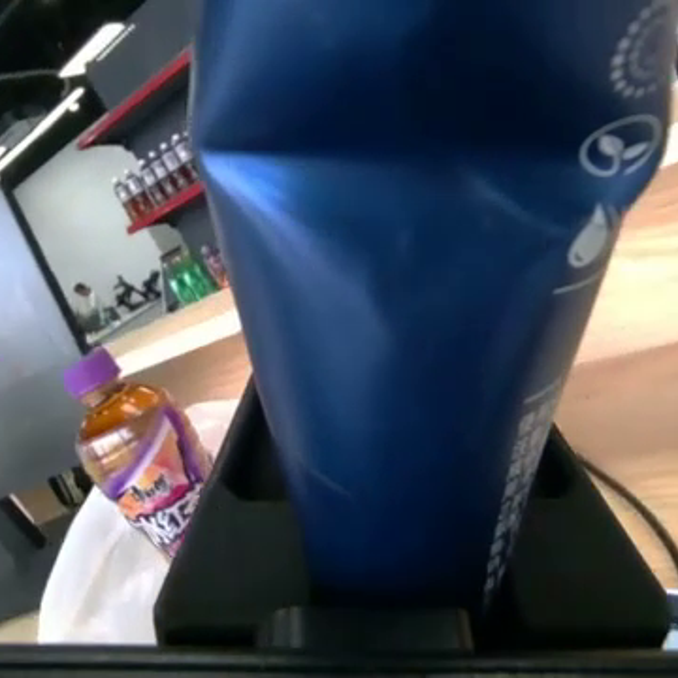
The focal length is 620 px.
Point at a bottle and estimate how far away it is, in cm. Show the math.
Location: (144, 458)
Edges: (96, 486), (178, 408)
Apparent span = √((178 - 96)² + (486 - 408)²) = 113 px
Physical span ≈ 6.3 cm
Depth = focal length · physical span / apparent span = 620 · 6.3 / 113 = 34.6 cm
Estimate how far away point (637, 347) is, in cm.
47.7
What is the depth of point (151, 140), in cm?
219.3
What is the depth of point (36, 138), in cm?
407.4
